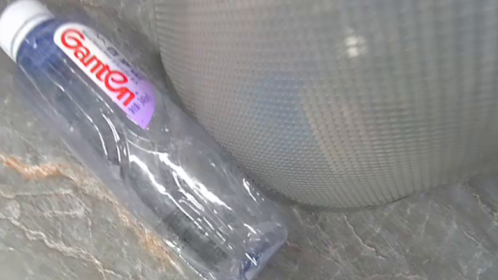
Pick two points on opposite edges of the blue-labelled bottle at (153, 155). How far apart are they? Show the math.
Physical size ~ 18.2 cm
Endpoints: (5, 8), (263, 265)
Size in the image = sqrt((263 - 5)**2 + (265 - 8)**2) = 364 px
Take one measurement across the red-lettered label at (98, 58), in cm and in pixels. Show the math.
Physical size ~ 6.2 cm
Endpoints: (64, 23), (153, 114)
Size in the image = sqrt((153 - 64)**2 + (114 - 23)**2) = 127 px
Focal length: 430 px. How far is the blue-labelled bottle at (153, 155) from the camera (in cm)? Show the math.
Distance = focal length * physical size / size in the image = 430 * 18.2 / 364 = 21.5 cm
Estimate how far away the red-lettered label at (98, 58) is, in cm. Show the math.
Distance = focal length * physical size / size in the image = 430 * 6.2 / 127 = 21.0 cm
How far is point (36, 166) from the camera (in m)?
0.254
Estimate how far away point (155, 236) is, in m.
0.253
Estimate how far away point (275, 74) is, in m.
0.135
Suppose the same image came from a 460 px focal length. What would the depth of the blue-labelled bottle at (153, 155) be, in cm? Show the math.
Distance = focal length * physical size / size in the image = 460 * 18.2 / 364 = 23.0 cm
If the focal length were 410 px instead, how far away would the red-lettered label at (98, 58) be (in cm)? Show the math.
Distance = focal length * physical size / size in the image = 410 * 6.2 / 127 = 20.0 cm
